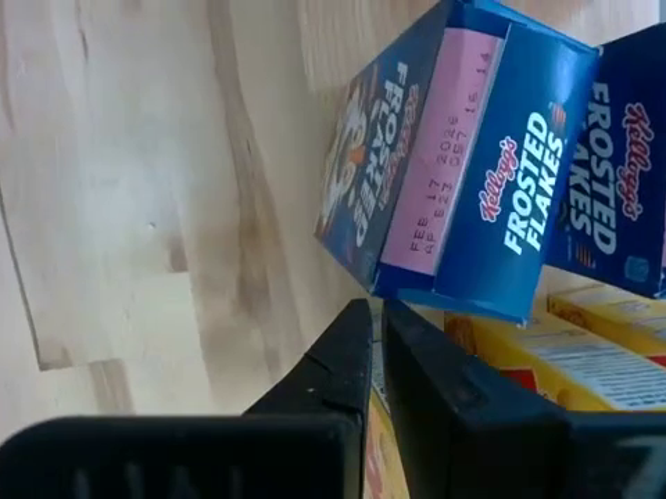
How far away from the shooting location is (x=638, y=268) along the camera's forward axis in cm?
12.5

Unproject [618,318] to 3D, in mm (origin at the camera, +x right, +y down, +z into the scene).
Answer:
(131, 31, 202)

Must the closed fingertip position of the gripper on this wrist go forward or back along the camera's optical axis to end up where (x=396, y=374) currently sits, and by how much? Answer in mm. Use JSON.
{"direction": "back", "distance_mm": 22}

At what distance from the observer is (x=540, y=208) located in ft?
0.344

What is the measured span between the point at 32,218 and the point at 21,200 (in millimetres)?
10

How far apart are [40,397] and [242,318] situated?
0.119 metres

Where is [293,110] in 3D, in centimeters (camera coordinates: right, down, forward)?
(-2.2, -7.8, 25.3)

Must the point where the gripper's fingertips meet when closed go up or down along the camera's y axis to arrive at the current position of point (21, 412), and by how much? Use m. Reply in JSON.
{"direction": "down", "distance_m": 0.073}

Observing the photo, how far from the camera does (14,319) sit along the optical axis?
24.5 centimetres

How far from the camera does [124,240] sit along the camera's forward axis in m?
0.249

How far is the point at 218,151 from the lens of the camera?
0.820 ft

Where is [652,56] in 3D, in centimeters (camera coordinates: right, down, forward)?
(8.4, -5.1, 11.5)

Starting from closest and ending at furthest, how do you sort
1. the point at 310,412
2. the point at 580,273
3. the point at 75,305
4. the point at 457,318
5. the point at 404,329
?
the point at 310,412 < the point at 404,329 < the point at 580,273 < the point at 457,318 < the point at 75,305

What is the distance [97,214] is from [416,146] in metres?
0.203

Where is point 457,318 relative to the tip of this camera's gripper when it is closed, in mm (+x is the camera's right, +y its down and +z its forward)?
(50, 17, 119)

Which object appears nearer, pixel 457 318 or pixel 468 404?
pixel 468 404

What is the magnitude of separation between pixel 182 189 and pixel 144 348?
0.308 ft

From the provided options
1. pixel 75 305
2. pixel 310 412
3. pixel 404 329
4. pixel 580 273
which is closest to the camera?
pixel 310 412

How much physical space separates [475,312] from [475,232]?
0.066 feet

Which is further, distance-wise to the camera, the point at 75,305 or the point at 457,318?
the point at 75,305

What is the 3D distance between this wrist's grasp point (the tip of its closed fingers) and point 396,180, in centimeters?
3.5

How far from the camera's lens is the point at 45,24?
22.5 centimetres

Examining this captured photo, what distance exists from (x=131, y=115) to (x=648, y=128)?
9.05 inches

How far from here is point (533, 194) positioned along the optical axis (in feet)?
0.341

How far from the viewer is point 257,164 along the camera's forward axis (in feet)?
0.836

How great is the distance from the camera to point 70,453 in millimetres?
34

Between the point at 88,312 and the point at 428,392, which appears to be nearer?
the point at 428,392
